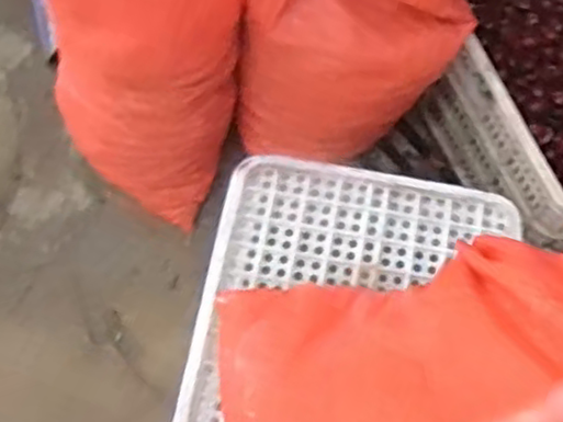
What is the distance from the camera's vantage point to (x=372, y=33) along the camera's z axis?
1.028 meters

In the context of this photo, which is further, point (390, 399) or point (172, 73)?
point (172, 73)

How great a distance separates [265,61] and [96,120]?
0.317m

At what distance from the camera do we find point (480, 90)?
1.209 m

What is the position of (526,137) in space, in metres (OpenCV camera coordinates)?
(0.375, -0.112, 1.116)

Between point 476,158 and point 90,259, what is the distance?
29.71 inches

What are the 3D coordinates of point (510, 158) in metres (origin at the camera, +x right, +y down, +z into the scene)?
(0.381, -0.087, 1.214)

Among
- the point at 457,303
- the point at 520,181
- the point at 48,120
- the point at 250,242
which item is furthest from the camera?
the point at 48,120

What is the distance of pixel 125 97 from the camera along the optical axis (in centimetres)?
114.0

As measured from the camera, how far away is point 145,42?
1.019 m

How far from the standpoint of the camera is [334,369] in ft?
2.271

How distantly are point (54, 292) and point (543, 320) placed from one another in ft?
3.676

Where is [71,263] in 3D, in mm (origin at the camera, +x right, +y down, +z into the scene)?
(-396, 99, 1464)

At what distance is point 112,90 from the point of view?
1132 millimetres

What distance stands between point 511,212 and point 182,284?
655 millimetres

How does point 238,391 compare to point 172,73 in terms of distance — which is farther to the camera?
point 172,73

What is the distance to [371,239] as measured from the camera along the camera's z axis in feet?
3.528

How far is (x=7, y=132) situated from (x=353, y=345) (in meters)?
1.145

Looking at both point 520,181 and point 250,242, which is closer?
point 250,242

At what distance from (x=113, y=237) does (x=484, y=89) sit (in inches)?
29.82

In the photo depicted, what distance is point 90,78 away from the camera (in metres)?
1.158

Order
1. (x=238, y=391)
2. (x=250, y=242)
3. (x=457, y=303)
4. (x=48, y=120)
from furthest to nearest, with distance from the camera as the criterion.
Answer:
(x=48, y=120) → (x=250, y=242) → (x=238, y=391) → (x=457, y=303)

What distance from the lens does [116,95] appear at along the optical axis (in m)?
1.140
